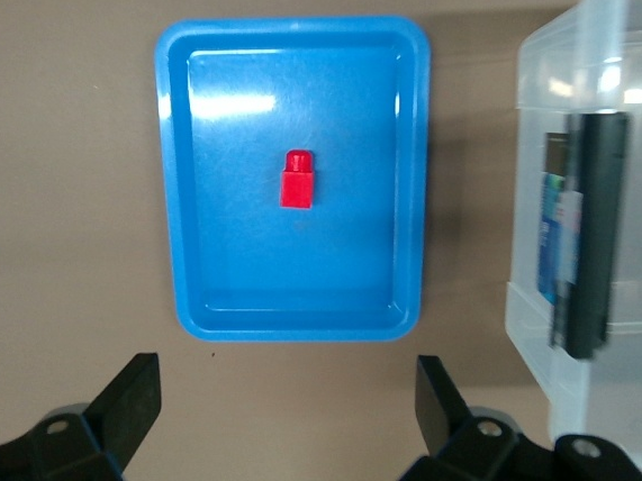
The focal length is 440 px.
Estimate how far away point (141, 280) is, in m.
0.495
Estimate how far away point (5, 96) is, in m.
0.451
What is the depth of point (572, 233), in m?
0.311
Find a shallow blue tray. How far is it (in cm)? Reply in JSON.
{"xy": [255, 90], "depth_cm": 44.7}
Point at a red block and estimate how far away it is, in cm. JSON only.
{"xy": [297, 177], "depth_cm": 43.4}
